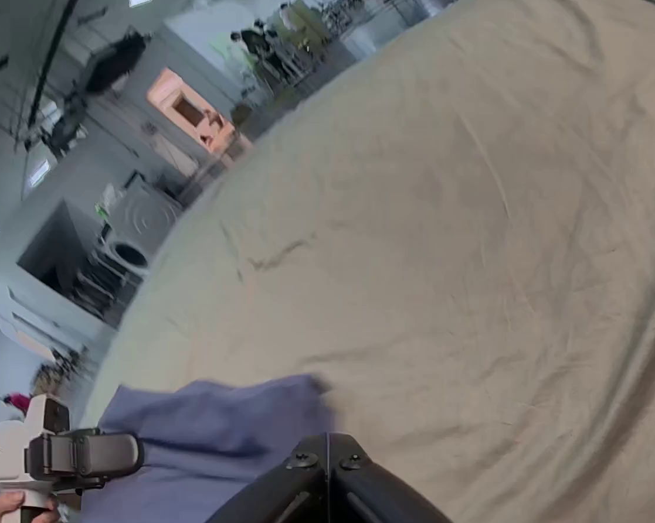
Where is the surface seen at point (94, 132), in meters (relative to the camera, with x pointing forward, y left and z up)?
(6.371, 5.523, 3.241)

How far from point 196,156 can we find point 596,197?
327.99 inches

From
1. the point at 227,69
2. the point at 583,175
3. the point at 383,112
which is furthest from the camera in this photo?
the point at 227,69

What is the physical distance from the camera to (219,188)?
1.072 meters

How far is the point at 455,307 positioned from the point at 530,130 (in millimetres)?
180

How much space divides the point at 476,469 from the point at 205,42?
7.976 meters

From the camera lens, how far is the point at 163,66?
6.058 meters

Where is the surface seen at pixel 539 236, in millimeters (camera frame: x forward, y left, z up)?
(187, -137, 19)

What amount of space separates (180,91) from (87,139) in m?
2.577

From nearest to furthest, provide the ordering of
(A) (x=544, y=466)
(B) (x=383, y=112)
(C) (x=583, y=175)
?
(A) (x=544, y=466) → (C) (x=583, y=175) → (B) (x=383, y=112)

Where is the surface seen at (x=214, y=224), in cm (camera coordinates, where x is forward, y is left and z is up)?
(78.9, 27.6, 9.6)

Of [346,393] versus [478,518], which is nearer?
[478,518]

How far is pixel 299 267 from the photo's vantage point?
0.367 m

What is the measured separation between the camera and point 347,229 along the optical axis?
34.8cm

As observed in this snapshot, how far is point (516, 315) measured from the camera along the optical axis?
0.169m

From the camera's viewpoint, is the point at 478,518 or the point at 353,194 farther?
the point at 353,194

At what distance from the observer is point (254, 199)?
2.146 ft

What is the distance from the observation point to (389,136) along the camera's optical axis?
419 mm

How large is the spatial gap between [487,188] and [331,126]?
0.437 m

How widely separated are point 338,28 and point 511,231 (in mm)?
7125

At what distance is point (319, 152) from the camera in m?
0.559

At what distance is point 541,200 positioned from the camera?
200 millimetres

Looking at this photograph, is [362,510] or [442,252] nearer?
[362,510]
